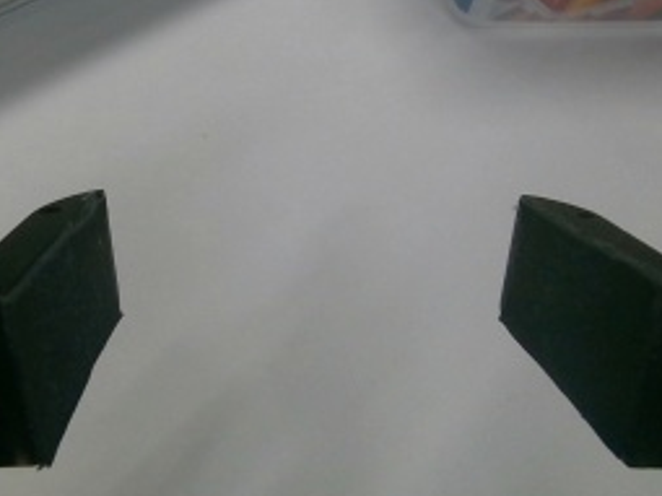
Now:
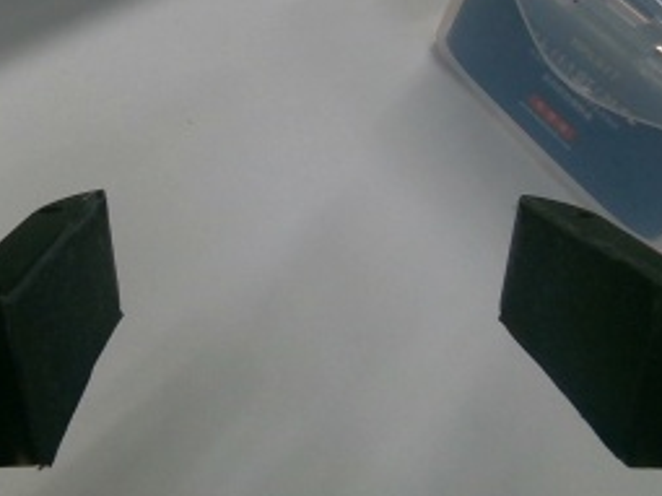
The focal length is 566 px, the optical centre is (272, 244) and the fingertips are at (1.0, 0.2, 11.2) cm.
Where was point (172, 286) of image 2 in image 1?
[181, 293]
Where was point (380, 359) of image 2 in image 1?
[385, 362]
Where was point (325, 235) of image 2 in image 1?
[330, 241]
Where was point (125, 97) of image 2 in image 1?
[145, 115]
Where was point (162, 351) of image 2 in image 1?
[170, 357]
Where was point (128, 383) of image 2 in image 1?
[139, 390]
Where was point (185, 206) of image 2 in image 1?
[196, 215]
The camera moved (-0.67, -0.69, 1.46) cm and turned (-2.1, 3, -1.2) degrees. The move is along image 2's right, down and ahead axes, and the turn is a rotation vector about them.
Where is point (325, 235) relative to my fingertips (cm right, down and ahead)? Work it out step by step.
In image 1: (330, 241)
Lens distortion: small
Without the rotation = (330, 241) rotated by (2.1, -3, 1.2) degrees = (300, 221)
Parallax in x = 300 − 325 = -25 px
Pixels from centre = 300 − 272 = 28 px
Depth = (focal length × move right − pixels from centre × move ahead) / parallax = (566 × (-0.67) − 28 × 1.46) / (-25) = (-379.22 − 40.88) / (-25) = -420.1 / (-25) = 16.8 cm
Right of the camera = (x − centre x) × depth / focal length = (325 − 272) × 16.8 / 566 = 1.6 cm
Down from the camera = (y − centre y) × depth / focal length = (235 − 244) × 16.8 / 566 = -0.3 cm
From the fingertips = (right, down, depth) − fingertips = (1.6, -0.3, 16.8) − (1.0, 0.2, 11.2) = (0.6, -0.5, 5.6) cm
Would closing now pinch that exact spot? no
